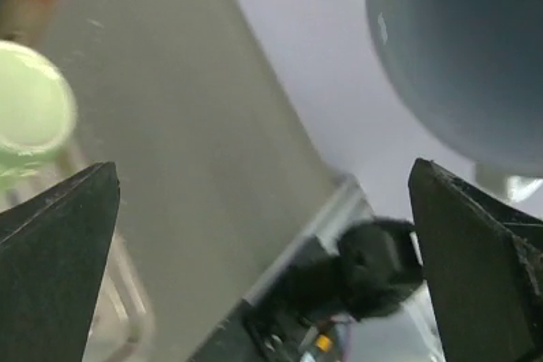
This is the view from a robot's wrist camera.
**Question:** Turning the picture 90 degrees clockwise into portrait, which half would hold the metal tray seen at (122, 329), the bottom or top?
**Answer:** Top.

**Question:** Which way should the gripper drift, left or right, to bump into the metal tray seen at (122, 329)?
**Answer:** Left.

